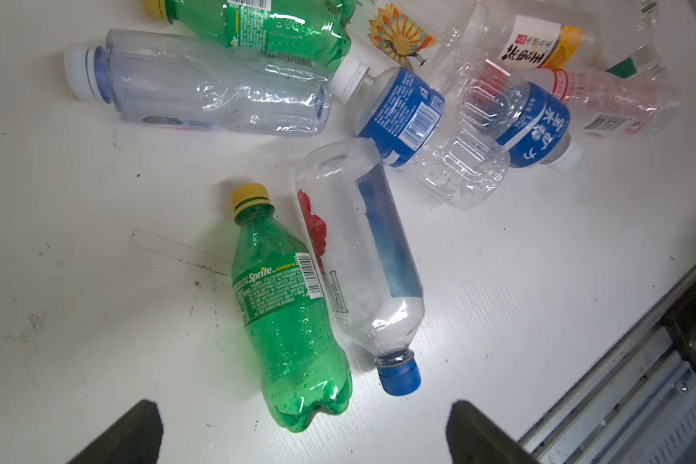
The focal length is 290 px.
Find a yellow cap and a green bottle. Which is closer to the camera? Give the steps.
Yellow cap: pixel (251, 194), depth ≈ 22.3 cm
Green bottle: pixel (307, 383), depth ≈ 17.8 cm
Comparison: 17.8 < 22.3
Answer: green bottle
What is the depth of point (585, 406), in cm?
30.6
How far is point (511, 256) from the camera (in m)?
0.307
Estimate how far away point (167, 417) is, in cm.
21.7
